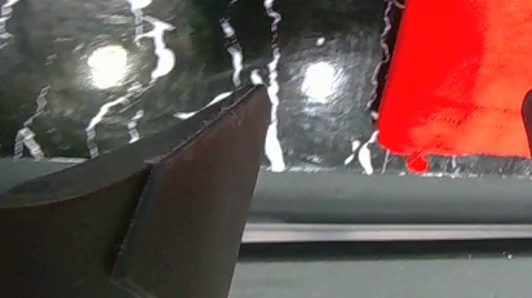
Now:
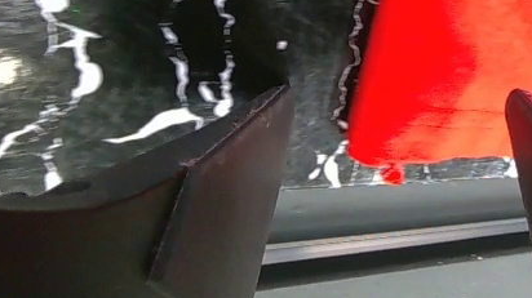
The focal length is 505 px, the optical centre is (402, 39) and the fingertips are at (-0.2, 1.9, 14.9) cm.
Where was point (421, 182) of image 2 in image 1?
[450, 176]
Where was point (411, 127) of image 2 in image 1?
[433, 120]
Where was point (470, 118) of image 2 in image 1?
[493, 116]
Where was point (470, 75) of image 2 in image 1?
[491, 75]
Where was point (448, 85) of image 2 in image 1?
[469, 84]
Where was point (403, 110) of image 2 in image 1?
[424, 103]
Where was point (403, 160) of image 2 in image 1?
[426, 150]
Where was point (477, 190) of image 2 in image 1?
[509, 191]
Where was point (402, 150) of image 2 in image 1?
[424, 141]
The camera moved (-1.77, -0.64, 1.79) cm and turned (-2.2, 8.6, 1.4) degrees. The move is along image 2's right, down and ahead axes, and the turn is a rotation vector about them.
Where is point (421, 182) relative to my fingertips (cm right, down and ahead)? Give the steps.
In image 1: (450, 176)
Lens distortion: small
With the camera's turn undone = (450, 176) rotated by (2.2, -8.6, -1.4) degrees = (377, 155)
Parallax in x = 377 - 421 = -44 px
Pixels from centre = 377 - 402 = -25 px
Depth = (focal length * move right - pixels from centre * move ahead) / parallax = (505 * (-1.77) - (-25) * 1.79) / (-44) = (-893.85 - (-44.75)) / (-44) = -849.1 / (-44) = 19.3 cm
Right of the camera = (x - centre x) * depth / focal length = (421 - 402) * 19.3 / 505 = 0.7 cm
Down from the camera = (y - centre y) * depth / focal length = (182 - 39) * 19.3 / 505 = 5.5 cm
From the fingertips = (right, down, depth) - fingertips = (0.7, 5.5, 19.3) - (-0.2, 1.9, 14.9) = (0.9, 3.6, 4.4) cm
Would closing now pinch that exact spot? no
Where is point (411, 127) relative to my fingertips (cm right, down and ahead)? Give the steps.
In image 1: (433, 120)
Lens distortion: small
With the camera's turn undone = (433, 120) rotated by (2.2, -8.6, -1.4) degrees = (359, 100)
Parallax in x = 359 - 411 = -52 px
Pixels from centre = 359 - 402 = -43 px
Depth = (focal length * move right - pixels from centre * move ahead) / parallax = (505 * (-1.77) - (-43) * 1.79) / (-52) = (-893.85 - (-76.97)) / (-52) = -816.88 / (-52) = 15.7 cm
Right of the camera = (x - centre x) * depth / focal length = (411 - 402) * 15.7 / 505 = 0.3 cm
Down from the camera = (y - centre y) * depth / focal length = (127 - 39) * 15.7 / 505 = 2.7 cm
From the fingertips = (right, down, depth) - fingertips = (0.3, 2.7, 15.7) - (-0.2, 1.9, 14.9) = (0.5, 0.8, 0.8) cm
Would closing now pinch that exact spot? maybe
